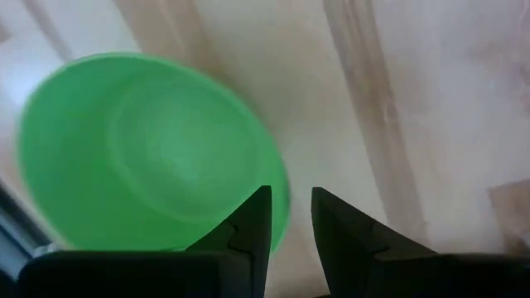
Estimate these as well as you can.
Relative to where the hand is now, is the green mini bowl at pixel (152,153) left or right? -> left
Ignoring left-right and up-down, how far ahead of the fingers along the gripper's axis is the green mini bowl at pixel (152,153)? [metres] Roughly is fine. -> 0.05 m
